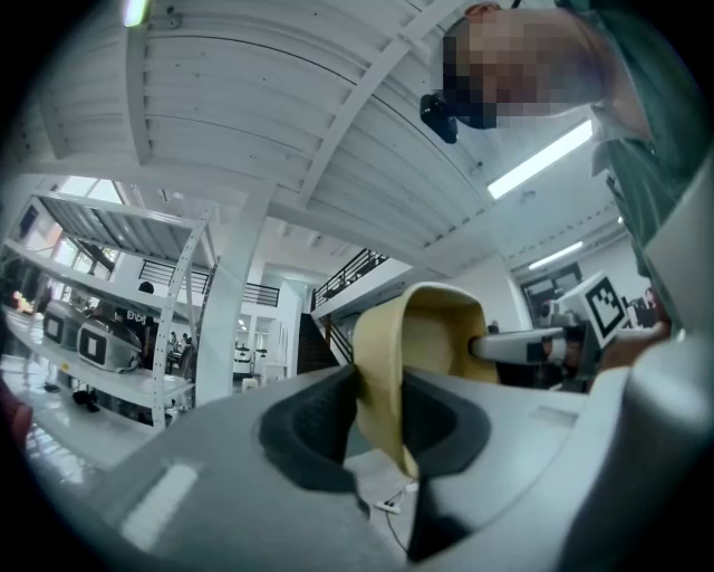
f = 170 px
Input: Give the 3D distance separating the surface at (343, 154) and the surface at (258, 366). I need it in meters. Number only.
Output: 5.17
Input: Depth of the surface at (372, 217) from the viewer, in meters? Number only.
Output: 2.08
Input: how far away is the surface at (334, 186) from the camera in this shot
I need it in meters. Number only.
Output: 1.63
